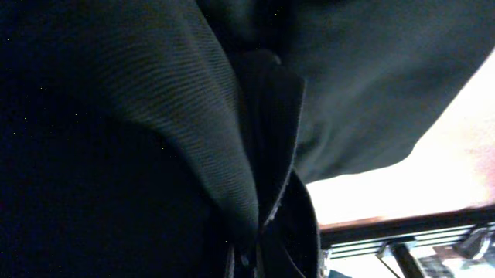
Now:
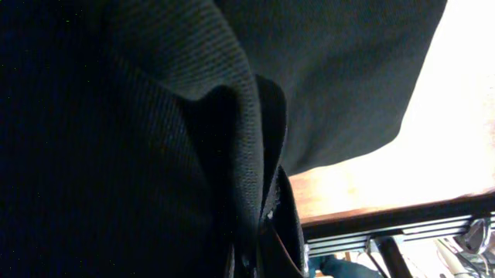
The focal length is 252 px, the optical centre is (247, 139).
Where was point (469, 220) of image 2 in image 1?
[471, 229]
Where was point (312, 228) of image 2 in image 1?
[334, 233]
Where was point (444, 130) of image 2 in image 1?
[473, 149]
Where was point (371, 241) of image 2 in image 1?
[387, 246]
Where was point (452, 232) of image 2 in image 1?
[453, 239]
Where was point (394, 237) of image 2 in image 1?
[406, 243]
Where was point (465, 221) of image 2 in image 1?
[468, 230]
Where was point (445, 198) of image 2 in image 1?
[453, 209]
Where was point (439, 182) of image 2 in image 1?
[454, 194]
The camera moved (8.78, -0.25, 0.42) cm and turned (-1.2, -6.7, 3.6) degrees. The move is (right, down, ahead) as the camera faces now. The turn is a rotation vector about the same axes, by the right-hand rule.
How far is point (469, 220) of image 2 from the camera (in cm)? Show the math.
In image 1: (471, 229)
Lens distortion: small
Without the rotation = (471, 229) rotated by (1.2, 6.7, -3.6) degrees = (534, 217)
Parallax in x = 534 - 469 = 65 px
Pixels from centre = 534 - 247 = 287 px
Depth = (focal length * move right - pixels from centre * move ahead) / parallax = (252 * 8.78 - 287 * 0.42) / 65 = (2212.56 - 120.54) / 65 = 2092.02 / 65 = 32.2 cm
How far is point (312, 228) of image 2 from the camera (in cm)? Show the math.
In image 1: (334, 233)
Lens distortion: small
Without the rotation = (334, 233) rotated by (1.2, 6.7, -3.6) degrees = (374, 225)
Parallax in x = 374 - 312 = 62 px
Pixels from centre = 374 - 247 = 127 px
Depth = (focal length * move right - pixels from centre * move ahead) / parallax = (252 * 8.78 - 127 * 0.42) / 62 = (2212.56 - 53.34) / 62 = 2159.22 / 62 = 34.8 cm
